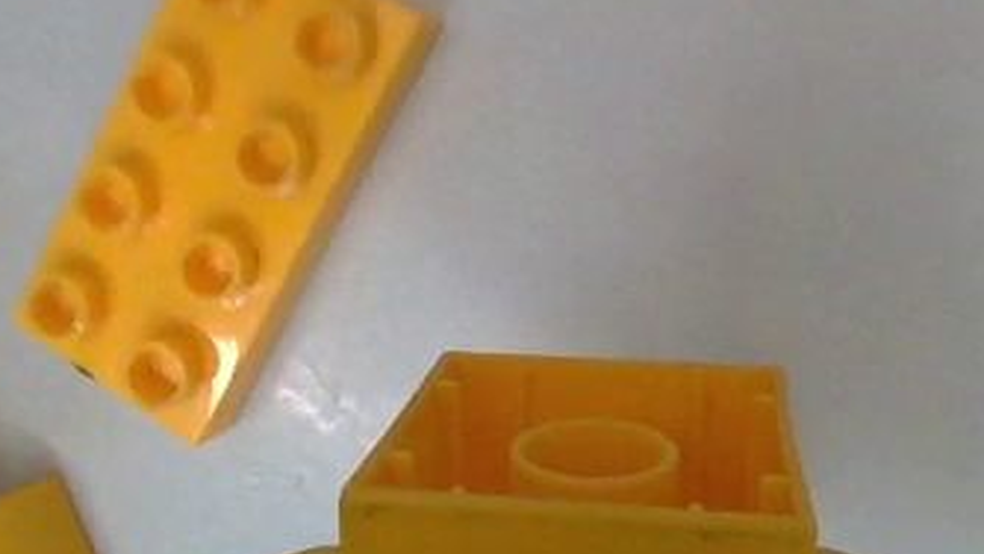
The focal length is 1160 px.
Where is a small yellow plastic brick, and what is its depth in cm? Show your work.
Pixel: (275, 69)
Edge pixels: (111, 120), (327, 234)
Size in pixels = √((327 − 111)² + (234 − 120)²) = 244 px
Physical size ≈ 3.1 cm
Depth = focal length × physical size ÷ size in pixels = 1160 × 3.1 ÷ 244 = 14.7 cm
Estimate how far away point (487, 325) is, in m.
0.150
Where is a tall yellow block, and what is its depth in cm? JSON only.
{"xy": [581, 537], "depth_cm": 7.5}
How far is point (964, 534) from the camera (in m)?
0.139
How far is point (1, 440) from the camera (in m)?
0.167
